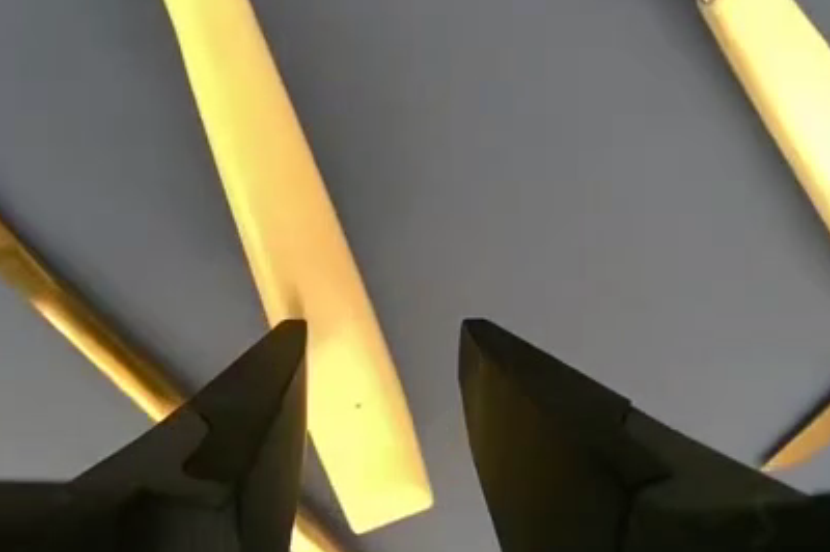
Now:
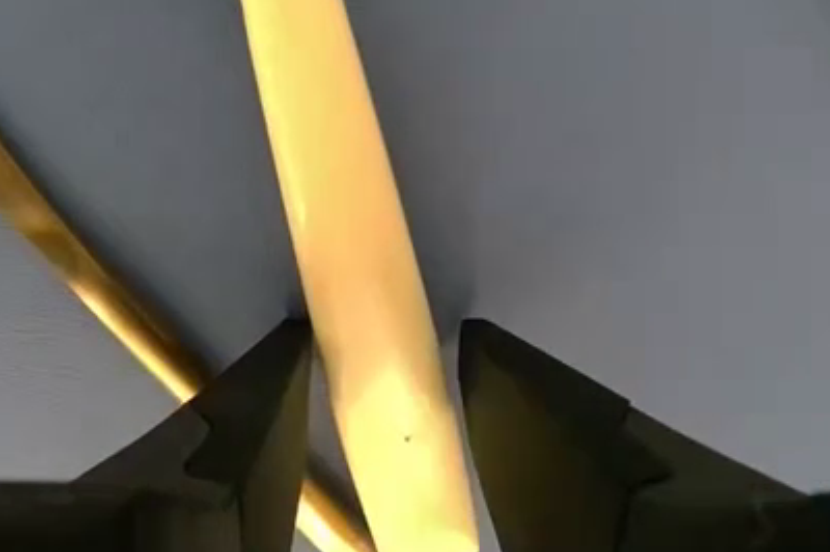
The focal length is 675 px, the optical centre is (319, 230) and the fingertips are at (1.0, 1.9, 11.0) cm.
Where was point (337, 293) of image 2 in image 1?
[289, 288]
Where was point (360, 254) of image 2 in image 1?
[305, 249]
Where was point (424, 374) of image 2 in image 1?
[369, 349]
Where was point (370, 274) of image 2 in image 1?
[315, 267]
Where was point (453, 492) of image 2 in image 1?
[407, 453]
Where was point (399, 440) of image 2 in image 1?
[351, 407]
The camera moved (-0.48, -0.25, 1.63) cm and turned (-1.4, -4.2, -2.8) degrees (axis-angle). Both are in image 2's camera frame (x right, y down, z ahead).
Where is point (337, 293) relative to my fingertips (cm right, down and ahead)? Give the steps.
In image 1: (289, 288)
Lens distortion: small
With the camera's turn undone = (289, 288) rotated by (1.4, 4.2, 2.8) degrees = (336, 271)
Parallax in y = 271 - 293 = -22 px
Pixels from centre = 271 - 230 = 41 px
Depth = (focal length × move down - pixels from centre × move ahead) / parallax = (675 × (-0.25) - 41 × 1.63) / (-22) = (-168.75 - 66.83) / (-22) = -235.58 / (-22) = 10.7 cm
Right of the camera = (x - centre x) × depth / focal length = (337 - 319) × 10.7 / 675 = 0.3 cm
Down from the camera = (y - centre y) × depth / focal length = (293 - 230) × 10.7 / 675 = 1.0 cm
Offset = (right, down, depth) - fingertips = (0.3, 1.0, 10.7) - (1.0, 1.9, 11.0) = (-0.7, -0.9, -0.3) cm
Between the fingers? yes
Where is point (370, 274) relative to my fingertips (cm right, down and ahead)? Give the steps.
In image 1: (315, 267)
Lens distortion: small
With the camera's turn undone = (315, 267) rotated by (1.4, 4.2, 2.8) degrees = (363, 252)
Parallax in y = 252 - 274 = -22 px
Pixels from centre = 252 - 230 = 22 px
Depth = (focal length × move down - pixels from centre × move ahead) / parallax = (675 × (-0.25) - 22 × 1.63) / (-22) = (-168.75 - 35.86) / (-22) = -204.61 / (-22) = 9.3 cm
Right of the camera = (x - centre x) × depth / focal length = (370 - 319) × 9.3 / 675 = 0.7 cm
Down from the camera = (y - centre y) × depth / focal length = (274 - 230) × 9.3 / 675 = 0.6 cm
Offset = (right, down, depth) - fingertips = (0.7, 0.6, 9.3) - (1.0, 1.9, 11.0) = (-0.3, -1.3, -1.7) cm
Between the fingers? maybe
